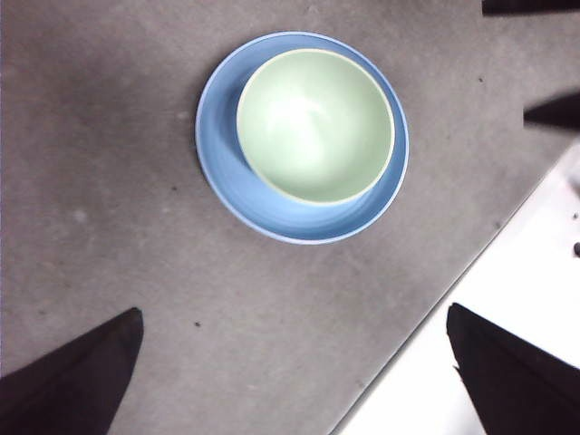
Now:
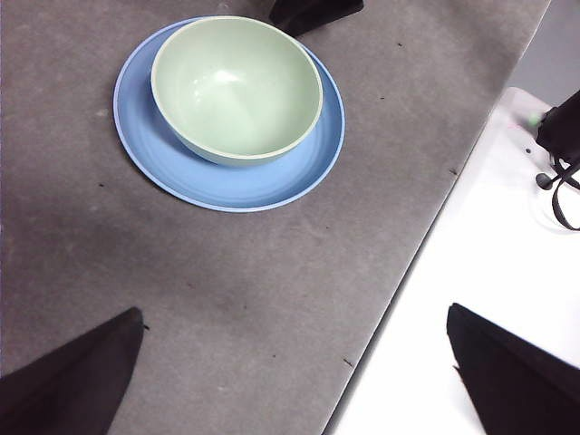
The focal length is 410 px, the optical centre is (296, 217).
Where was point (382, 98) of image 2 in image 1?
[449, 137]
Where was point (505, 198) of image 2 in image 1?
[537, 259]
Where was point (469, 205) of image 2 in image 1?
[502, 260]
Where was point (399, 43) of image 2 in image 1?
[480, 79]
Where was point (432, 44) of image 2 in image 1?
[513, 84]
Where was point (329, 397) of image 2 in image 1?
[337, 410]
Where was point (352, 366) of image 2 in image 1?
[362, 387]
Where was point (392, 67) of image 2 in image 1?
[467, 104]
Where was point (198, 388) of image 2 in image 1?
[232, 383]
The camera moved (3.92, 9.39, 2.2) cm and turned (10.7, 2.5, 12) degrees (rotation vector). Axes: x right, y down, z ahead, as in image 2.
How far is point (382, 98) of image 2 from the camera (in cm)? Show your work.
Same point in image 1: (449, 137)
Lens distortion: small
With the camera's turn undone = (449, 137) rotated by (-10.7, -2.5, -12) degrees = (414, 188)
Shift in y = 188 - 98 = 90 px
Pixels from centre = 188 - 217 = -29 px
Depth = (focal length × move down - pixels from centre × move ahead) / shift = (410 × 9.39 - (-29) × 2.2) / 90 = (3849.9 - (-63.8)) / 90 = 3913.7 / 90 = 43.5 cm
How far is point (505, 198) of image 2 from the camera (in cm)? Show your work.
Same point in image 1: (537, 259)
Lens distortion: small
With the camera's turn undone = (537, 259) rotated by (-10.7, -2.5, -12) degrees = (531, 286)
Shift in y = 286 - 198 = 88 px
Pixels from centre = 286 - 217 = 69 px
Depth = (focal length × move down - pixels from centre × move ahead) / shift = (410 × 9.39 - 69 × 2.2) / 88 = (3849.9 - 151.8) / 88 = 3698.1 / 88 = 42.0 cm
